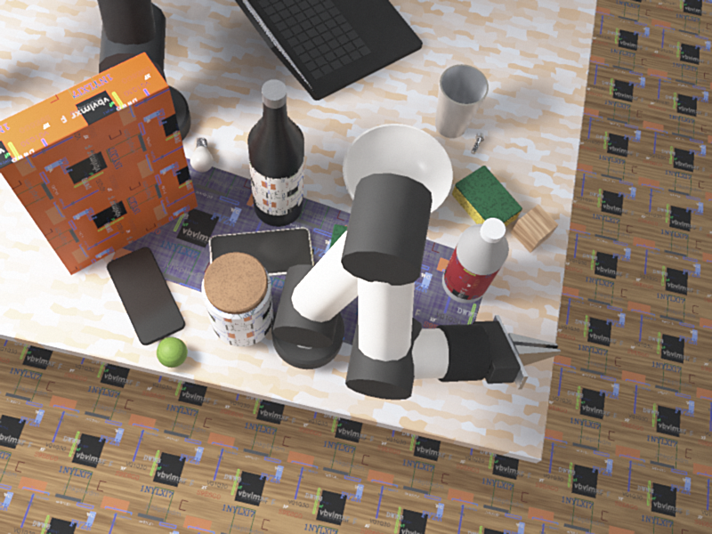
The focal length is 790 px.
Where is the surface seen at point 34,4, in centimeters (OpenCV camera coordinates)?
(-54.5, -44.5, 133.5)

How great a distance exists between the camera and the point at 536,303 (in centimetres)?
119.0

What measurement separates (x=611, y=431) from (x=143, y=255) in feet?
3.746

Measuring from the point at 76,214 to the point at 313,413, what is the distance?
2.793 ft

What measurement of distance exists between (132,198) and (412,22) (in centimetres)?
60.5

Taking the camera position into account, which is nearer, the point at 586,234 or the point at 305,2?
the point at 305,2

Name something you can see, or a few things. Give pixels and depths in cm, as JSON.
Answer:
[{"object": "cup", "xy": [460, 91], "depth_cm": 126.4}, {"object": "phone", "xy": [268, 247], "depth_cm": 118.4}, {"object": "sponge", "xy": [486, 198], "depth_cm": 121.4}, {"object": "bulb", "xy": [201, 157], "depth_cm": 120.6}]

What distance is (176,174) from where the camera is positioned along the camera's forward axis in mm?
1098

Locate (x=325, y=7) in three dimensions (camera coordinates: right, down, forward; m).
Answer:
(-0.053, -0.449, 1.362)

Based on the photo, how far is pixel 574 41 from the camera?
138.9 centimetres

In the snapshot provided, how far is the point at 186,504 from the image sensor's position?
1.642m

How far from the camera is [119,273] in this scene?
1151mm

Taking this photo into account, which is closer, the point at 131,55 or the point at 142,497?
the point at 131,55

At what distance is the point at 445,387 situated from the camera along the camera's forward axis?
1130 millimetres

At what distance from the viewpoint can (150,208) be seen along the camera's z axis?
44.56 inches

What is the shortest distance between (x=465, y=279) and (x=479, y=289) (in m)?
0.039

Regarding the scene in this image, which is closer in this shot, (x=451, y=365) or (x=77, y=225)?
(x=451, y=365)

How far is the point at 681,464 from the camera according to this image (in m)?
1.752
